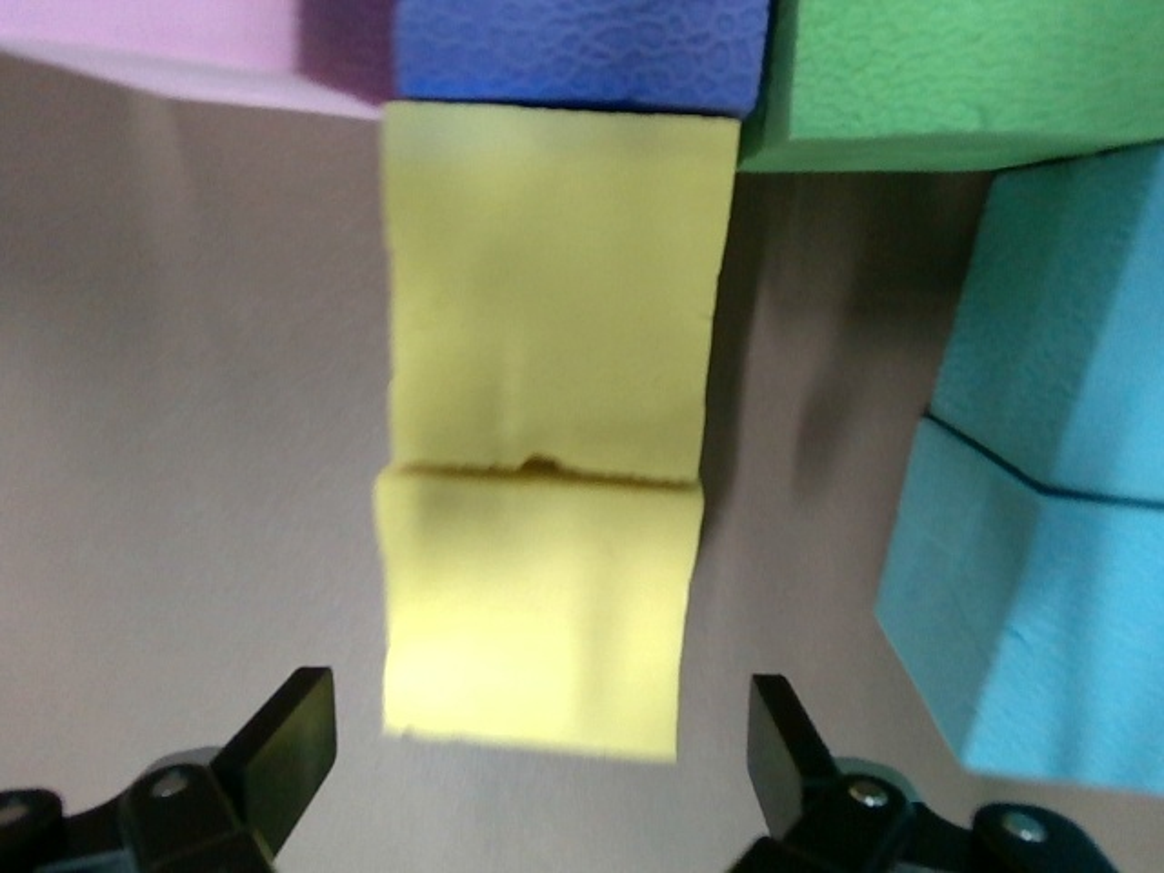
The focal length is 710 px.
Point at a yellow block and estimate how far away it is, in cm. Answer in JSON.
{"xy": [539, 586], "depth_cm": 13.7}
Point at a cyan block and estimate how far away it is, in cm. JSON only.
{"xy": [1021, 601], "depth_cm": 13.1}
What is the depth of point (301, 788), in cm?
13.4
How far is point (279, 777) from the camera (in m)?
0.124
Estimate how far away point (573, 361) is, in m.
0.124
